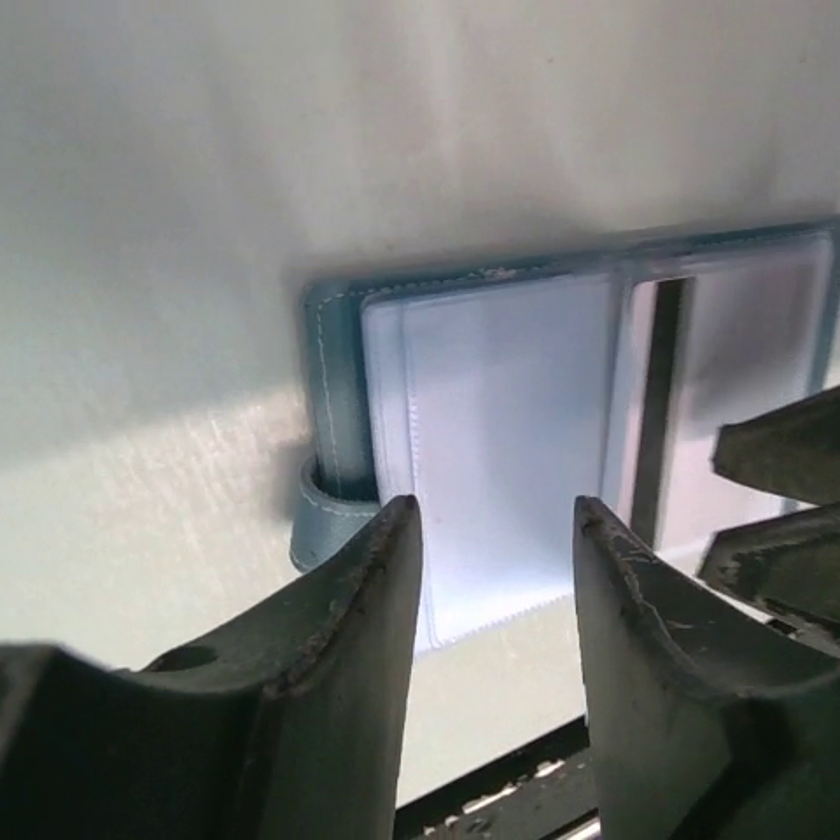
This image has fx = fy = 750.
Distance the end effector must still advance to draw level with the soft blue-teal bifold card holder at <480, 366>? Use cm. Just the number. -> 4.0
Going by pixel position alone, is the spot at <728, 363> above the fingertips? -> yes
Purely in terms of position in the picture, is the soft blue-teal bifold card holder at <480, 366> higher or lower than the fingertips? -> higher
